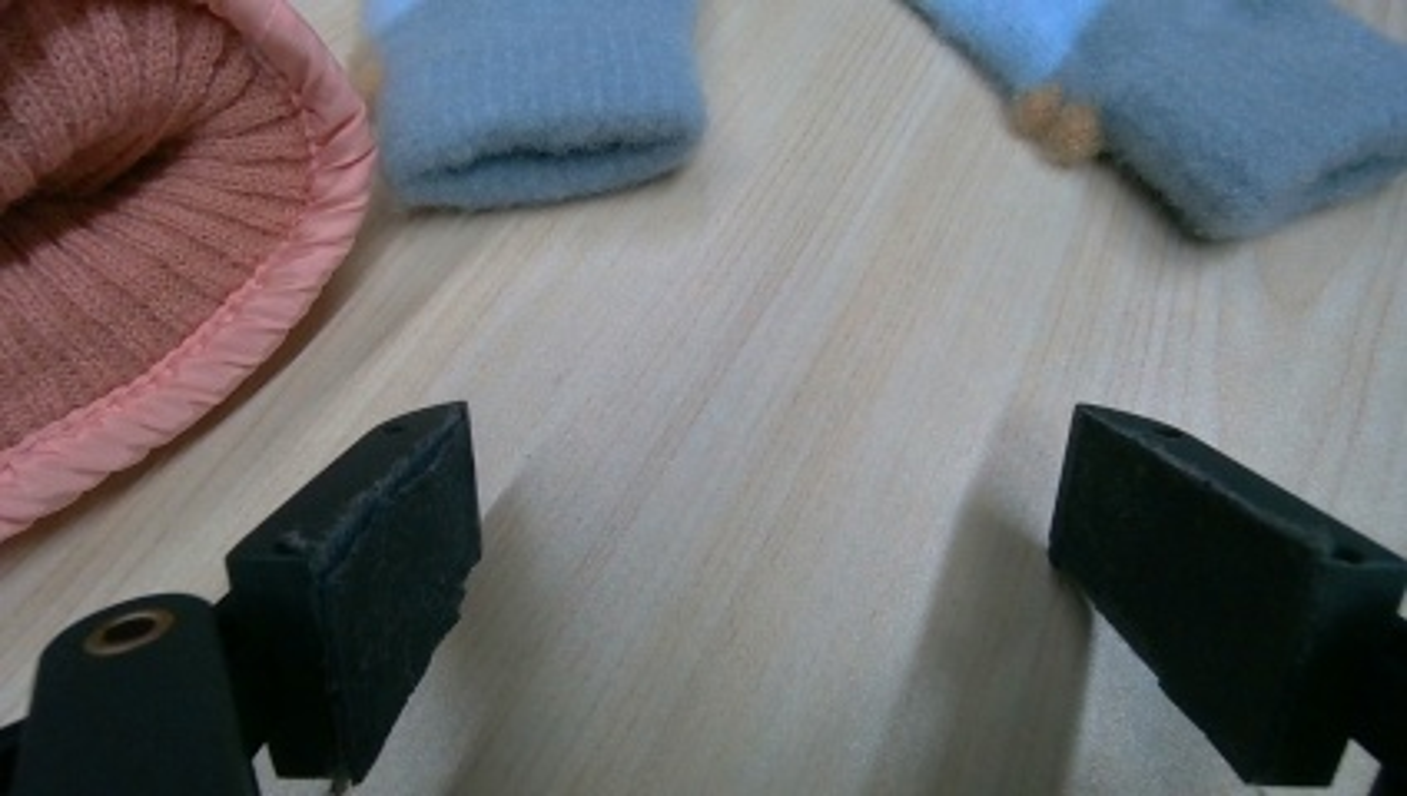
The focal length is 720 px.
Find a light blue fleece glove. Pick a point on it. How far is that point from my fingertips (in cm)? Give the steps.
Where the fingertips would meet: pixel (765, 446), depth ≈ 11.4 cm
Light blue fleece glove: pixel (539, 107), depth ≈ 11.8 cm
Forward = object depth − fingertip depth = 11.8 − 11.4 = 0.4 cm
Right of the fingertips ≈ -3.7 cm
Down from the fingertips ≈ -5.5 cm
Distance = √(forward² + right² + down²) = √(0.4² + (-3.7)² + (-5.5)²) = 6.6 cm
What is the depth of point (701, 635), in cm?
9.8
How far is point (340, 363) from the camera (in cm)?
11.6
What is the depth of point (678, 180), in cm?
13.5
